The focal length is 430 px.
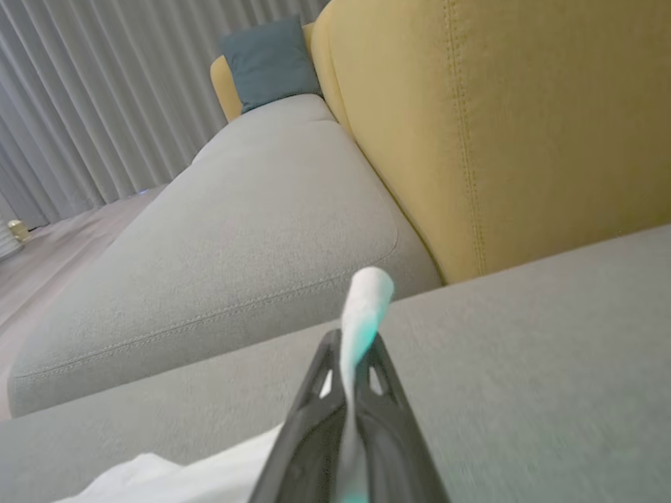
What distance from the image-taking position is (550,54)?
0.343m

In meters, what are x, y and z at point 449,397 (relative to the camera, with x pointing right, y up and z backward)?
(0.057, -0.073, -0.203)

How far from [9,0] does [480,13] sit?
3912 millimetres

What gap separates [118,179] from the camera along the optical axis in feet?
11.720

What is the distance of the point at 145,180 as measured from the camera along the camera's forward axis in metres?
3.589

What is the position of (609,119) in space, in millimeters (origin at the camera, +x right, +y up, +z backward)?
(227, 109, -360)

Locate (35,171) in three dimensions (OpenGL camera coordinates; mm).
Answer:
(-2373, 624, -3503)

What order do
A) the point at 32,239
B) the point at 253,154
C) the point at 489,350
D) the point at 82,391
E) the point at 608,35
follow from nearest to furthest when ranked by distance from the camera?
the point at 489,350 → the point at 608,35 → the point at 82,391 → the point at 253,154 → the point at 32,239

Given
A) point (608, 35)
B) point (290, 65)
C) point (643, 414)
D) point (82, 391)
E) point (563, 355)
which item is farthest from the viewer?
point (290, 65)

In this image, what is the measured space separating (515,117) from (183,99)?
3.448 m

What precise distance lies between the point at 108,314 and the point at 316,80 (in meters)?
2.230

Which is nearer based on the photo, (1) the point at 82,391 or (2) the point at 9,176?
(1) the point at 82,391

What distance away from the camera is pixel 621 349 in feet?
0.660

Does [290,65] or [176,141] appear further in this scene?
[176,141]

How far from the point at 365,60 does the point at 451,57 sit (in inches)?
13.35

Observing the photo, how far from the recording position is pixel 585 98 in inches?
13.92

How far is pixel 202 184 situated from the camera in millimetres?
957

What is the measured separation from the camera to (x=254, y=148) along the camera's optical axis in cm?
115.8

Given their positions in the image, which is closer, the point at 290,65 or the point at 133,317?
the point at 133,317

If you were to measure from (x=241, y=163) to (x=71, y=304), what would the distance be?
54.1cm

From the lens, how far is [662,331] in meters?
0.205

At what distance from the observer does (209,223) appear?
66.1 centimetres

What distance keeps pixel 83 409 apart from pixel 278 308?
212 millimetres
